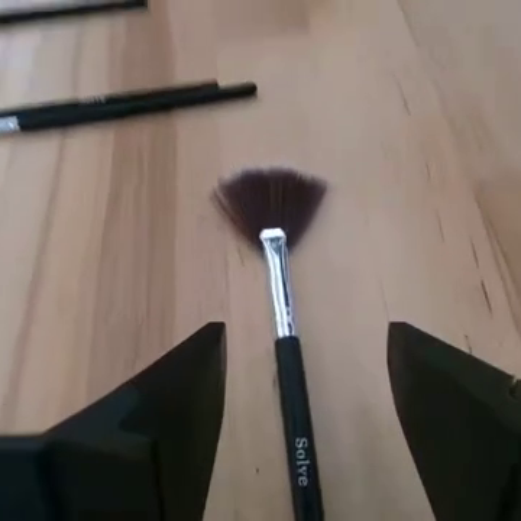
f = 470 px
Q: Is the dark handle at (290, 368) farther from the gripper's fingertips than 1.3 cm, taking the shortest straight path? Format: JSON
A: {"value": true}
Q: From the gripper's fingertips, is the makeup brush at (268, 200) at most 4 cm away in a straight line? Format: JSON
A: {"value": false}
